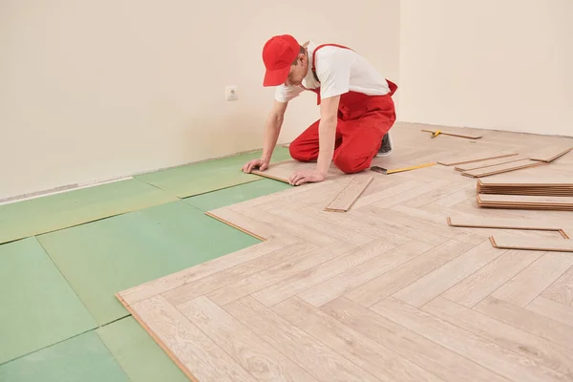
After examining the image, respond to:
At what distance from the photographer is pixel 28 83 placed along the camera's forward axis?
103 inches

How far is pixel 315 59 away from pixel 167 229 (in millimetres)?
1238

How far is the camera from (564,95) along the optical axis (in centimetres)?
363

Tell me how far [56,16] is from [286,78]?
1431mm

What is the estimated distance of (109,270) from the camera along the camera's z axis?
170 centimetres

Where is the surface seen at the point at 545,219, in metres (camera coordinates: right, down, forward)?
(1.12, 0.12, 1.95)

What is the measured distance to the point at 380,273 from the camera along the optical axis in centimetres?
154

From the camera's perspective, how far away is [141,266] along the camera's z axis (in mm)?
1714

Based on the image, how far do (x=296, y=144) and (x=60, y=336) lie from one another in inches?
85.2

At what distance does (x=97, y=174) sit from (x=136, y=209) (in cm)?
76

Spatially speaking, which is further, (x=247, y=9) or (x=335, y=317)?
(x=247, y=9)

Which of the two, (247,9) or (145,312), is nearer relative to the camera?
(145,312)

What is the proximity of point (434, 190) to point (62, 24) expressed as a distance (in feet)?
7.69

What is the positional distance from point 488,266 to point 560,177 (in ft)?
4.20

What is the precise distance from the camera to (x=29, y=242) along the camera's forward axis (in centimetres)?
201

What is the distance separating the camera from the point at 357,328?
125cm

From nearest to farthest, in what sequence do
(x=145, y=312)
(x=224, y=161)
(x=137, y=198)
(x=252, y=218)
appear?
(x=145, y=312), (x=252, y=218), (x=137, y=198), (x=224, y=161)

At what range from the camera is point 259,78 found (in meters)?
3.63

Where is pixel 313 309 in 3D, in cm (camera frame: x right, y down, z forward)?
(8, 36, 135)

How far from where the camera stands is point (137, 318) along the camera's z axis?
136 cm

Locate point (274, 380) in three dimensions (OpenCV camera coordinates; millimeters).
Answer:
(-28, 449, 1070)

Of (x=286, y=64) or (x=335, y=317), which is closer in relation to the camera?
(x=335, y=317)

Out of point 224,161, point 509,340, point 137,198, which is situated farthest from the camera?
point 224,161
